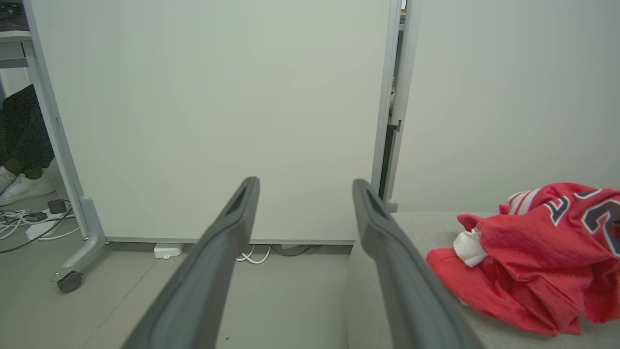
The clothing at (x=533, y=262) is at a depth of 23.1 centimetres.
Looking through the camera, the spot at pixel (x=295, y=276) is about 78.7 centimetres away.
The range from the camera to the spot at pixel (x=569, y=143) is 68.6 centimetres.
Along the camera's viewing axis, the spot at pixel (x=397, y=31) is 59.9 centimetres out.
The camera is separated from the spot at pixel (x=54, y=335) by 57.2 centimetres.
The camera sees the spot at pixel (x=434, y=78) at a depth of 63.4 centimetres.
